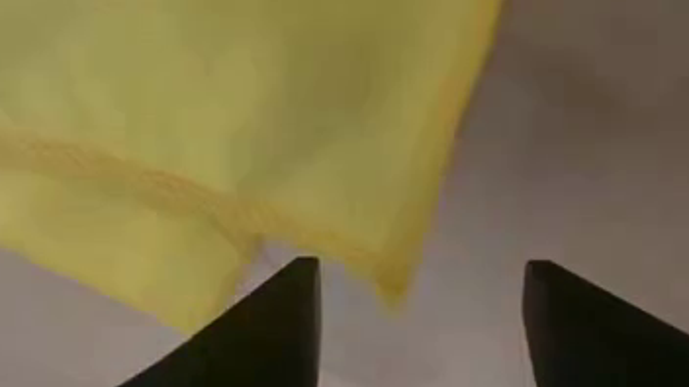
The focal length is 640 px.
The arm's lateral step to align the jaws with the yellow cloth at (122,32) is 0.053 m to the left.
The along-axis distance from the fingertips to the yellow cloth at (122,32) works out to 0.015 m.
